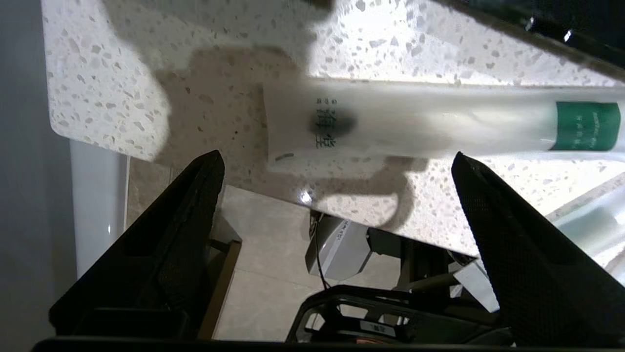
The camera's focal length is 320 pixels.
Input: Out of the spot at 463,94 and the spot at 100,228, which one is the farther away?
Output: The spot at 100,228, it's more distant.
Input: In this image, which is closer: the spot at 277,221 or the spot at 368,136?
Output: It looks like the spot at 368,136 is nearer.
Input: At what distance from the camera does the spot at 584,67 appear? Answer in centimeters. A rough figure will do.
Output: Depth: 15 cm.
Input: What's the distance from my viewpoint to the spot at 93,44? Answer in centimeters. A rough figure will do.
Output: I'd say 15 cm.
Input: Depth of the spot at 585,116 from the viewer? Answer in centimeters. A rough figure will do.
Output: Depth: 15 cm.
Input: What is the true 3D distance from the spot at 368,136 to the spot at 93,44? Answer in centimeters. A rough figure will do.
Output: I get 13 cm.
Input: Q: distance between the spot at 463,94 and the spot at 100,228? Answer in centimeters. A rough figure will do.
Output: Approximately 56 cm.
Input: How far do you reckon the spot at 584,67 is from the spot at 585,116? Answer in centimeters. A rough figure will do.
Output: Approximately 2 cm.
